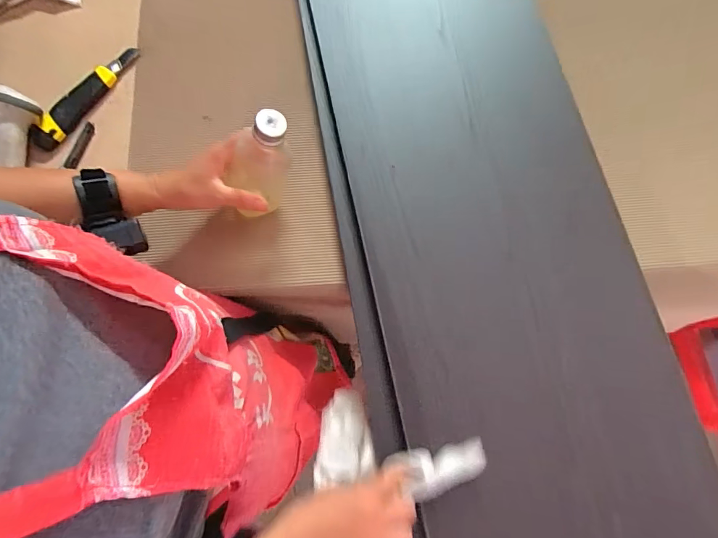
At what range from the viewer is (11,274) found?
0.779 feet

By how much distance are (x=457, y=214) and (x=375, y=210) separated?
11.4cm

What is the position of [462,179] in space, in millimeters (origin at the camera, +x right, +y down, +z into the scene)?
(143, -124, 565)

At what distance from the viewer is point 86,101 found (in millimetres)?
571

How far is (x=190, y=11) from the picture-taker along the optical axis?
610mm

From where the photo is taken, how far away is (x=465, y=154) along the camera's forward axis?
573mm

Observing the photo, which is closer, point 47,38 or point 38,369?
point 38,369

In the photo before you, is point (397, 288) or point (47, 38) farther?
point (47, 38)

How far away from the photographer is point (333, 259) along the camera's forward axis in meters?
0.535

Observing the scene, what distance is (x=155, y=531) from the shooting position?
23.3 cm

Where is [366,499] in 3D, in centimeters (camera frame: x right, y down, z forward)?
(0.7, 21.7, 38.5)

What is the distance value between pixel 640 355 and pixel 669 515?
6.37 inches

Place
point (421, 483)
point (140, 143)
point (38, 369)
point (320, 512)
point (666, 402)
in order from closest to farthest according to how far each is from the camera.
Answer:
point (38, 369) → point (320, 512) → point (421, 483) → point (666, 402) → point (140, 143)

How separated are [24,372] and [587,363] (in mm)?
516

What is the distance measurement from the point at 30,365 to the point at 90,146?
1.518ft

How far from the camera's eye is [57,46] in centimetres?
69.7

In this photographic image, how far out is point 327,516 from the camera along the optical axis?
37.0 cm

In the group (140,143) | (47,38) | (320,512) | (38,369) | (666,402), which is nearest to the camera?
(38,369)

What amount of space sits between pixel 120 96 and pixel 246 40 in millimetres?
197

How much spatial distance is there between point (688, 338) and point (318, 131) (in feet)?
4.118

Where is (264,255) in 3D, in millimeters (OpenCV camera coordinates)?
(-122, -17, 525)

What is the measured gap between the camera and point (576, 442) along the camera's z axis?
45.2 cm

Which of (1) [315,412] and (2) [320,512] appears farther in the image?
(1) [315,412]
